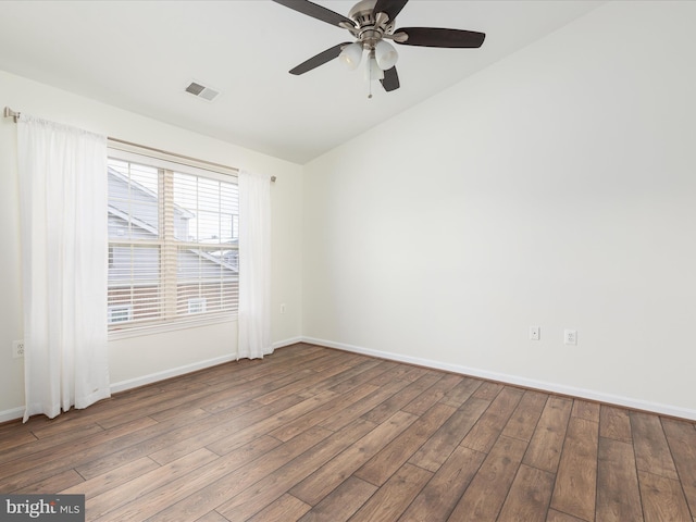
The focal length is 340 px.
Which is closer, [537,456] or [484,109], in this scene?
[537,456]

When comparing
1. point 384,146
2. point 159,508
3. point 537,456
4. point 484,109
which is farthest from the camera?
point 384,146

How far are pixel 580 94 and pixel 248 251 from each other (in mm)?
3650

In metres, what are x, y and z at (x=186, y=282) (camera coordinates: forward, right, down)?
(3.60, -1.71, 0.23)

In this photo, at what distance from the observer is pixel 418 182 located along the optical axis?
3.90 metres

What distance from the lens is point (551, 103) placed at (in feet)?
10.2

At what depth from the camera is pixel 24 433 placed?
2326mm

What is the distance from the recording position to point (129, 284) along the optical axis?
315cm

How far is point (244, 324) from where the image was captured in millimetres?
4027

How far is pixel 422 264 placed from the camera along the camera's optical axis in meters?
3.84

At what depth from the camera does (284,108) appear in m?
3.52

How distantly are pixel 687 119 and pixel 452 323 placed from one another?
2.51 metres

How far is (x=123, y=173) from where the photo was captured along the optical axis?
3107mm

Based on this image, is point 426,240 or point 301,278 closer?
point 426,240

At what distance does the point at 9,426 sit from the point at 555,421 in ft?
13.0

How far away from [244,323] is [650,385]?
388 centimetres

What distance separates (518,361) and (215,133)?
3900mm

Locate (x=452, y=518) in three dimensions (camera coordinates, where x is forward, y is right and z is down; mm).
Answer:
(1581, 489, 1198)

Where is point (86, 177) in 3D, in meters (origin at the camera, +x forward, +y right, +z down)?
(2.78, -2.14, -0.68)

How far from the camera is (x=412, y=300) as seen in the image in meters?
3.92

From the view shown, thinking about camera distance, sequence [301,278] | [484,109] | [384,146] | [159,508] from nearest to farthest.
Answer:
[159,508] → [484,109] → [384,146] → [301,278]

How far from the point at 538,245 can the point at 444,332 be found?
4.23 ft

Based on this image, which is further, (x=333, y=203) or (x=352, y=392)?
(x=333, y=203)
